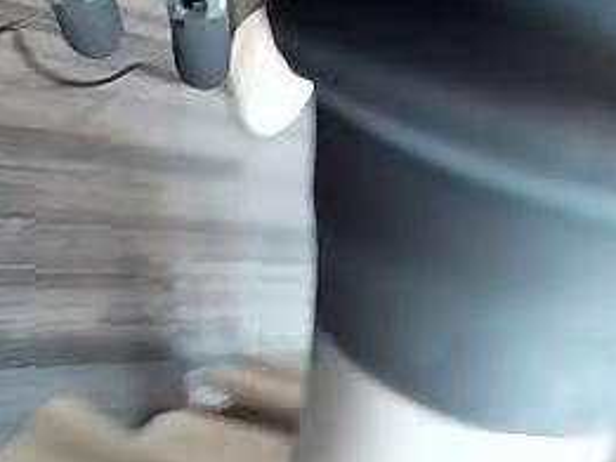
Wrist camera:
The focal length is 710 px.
Give me the depth of the spot at (164, 154). In centimeters, please. Format: JSON -> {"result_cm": 69.2}
which is deeper the spot at (159, 359) or the spot at (378, 423)
Format: JSON -> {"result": "spot at (159, 359)"}
is the spot at (317, 173) further away than 4.6 cm from cam
Format: JSON -> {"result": true}
Distance from camera to the spot at (513, 350): does it exceed 4.2 cm? Format: JSON -> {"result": true}
how far is the spot at (513, 350) from the spot at (378, 423) in real life
In centimeters, please. Format: JSON -> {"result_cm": 2.3}
